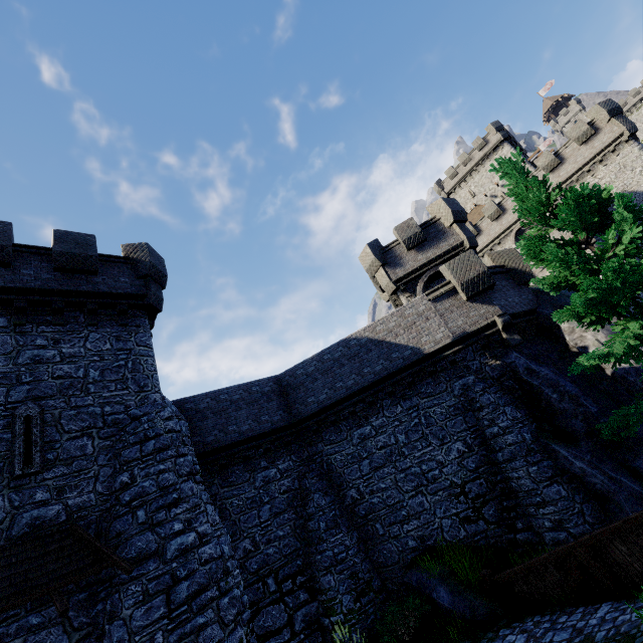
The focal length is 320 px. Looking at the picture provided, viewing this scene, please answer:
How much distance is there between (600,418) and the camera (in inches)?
415

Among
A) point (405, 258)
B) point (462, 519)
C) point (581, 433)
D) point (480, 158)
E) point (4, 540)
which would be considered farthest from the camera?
point (480, 158)

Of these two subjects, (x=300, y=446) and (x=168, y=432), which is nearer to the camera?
(x=168, y=432)

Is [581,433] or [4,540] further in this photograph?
[581,433]

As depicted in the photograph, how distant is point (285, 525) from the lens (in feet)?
43.8

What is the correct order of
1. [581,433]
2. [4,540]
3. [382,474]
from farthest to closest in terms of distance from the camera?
[382,474]
[581,433]
[4,540]

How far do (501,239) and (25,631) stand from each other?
40.5 m

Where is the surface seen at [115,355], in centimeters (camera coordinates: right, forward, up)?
(-770, 1199, -126)

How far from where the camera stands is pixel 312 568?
12602mm

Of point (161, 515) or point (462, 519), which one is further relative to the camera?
point (462, 519)

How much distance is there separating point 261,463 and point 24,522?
7936 millimetres

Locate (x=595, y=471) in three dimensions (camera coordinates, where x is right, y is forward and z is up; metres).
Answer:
(8.44, 9.91, -4.63)

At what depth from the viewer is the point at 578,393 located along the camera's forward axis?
36.8 feet

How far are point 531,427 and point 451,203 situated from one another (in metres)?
13.9

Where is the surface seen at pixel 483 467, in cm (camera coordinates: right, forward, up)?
(632, 1253, -570)

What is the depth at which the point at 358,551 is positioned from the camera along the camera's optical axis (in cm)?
1259

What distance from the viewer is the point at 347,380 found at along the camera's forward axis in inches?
593

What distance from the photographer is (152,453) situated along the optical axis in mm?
10484

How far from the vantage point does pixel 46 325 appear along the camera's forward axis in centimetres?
1129

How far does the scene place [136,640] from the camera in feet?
25.1

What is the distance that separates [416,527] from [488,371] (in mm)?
6954

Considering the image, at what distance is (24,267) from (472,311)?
57.2 feet

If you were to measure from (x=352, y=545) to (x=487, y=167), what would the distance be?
51697mm
